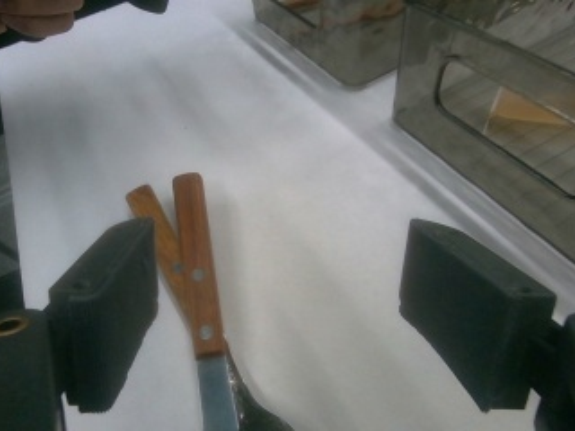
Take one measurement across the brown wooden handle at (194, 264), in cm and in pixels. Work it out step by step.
Physical span ~ 1.4 cm
Endpoints: (184, 266), (212, 262)
Apparent span = sqrt((212 - 184)**2 + (266 - 262)**2) = 28 px
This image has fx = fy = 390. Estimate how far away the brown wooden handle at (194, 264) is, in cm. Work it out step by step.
Distance = focal length * physical span / apparent span = 390 * 1.4 / 28 = 19.5 cm
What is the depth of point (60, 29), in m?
0.238
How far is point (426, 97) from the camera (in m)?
0.206
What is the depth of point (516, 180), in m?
0.177
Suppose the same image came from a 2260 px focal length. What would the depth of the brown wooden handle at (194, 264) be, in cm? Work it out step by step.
Distance = focal length * physical span / apparent span = 2260 * 1.4 / 28 = 113.0 cm
